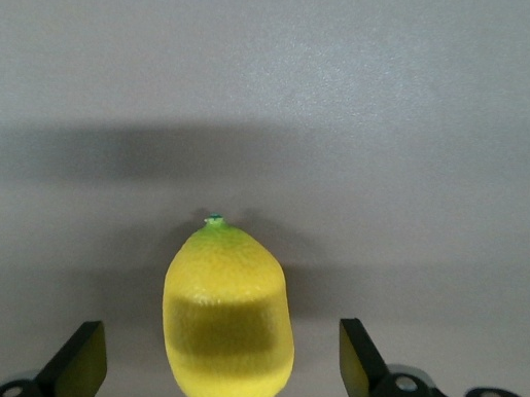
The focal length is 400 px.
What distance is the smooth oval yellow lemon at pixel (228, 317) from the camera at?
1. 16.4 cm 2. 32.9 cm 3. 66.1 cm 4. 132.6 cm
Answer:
1
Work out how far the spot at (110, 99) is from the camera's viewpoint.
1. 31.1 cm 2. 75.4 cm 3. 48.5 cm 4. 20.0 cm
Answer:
4
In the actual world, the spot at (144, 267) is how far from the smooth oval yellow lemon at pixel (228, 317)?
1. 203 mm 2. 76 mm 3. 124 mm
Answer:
2
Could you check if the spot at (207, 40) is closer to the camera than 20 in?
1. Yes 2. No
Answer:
1
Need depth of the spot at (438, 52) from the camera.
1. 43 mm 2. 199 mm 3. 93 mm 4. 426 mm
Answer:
2
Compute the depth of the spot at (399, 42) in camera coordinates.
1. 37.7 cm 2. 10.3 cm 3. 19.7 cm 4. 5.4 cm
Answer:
3
